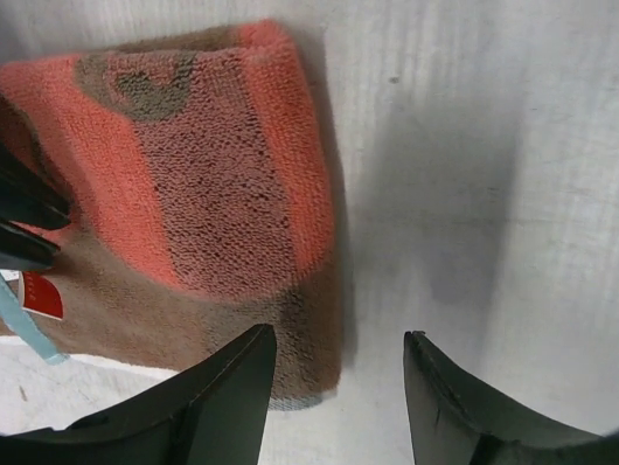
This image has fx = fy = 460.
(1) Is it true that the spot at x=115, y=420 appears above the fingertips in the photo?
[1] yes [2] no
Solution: [2] no
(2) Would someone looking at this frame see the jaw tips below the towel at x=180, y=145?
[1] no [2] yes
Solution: [2] yes
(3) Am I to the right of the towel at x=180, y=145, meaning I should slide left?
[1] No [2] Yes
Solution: [2] Yes
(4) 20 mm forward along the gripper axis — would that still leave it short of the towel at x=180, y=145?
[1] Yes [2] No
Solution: [1] Yes
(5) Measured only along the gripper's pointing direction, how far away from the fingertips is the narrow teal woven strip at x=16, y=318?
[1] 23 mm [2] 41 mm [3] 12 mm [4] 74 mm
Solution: [2] 41 mm
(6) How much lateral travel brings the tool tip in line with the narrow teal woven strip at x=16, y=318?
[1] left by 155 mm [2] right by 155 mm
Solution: [1] left by 155 mm
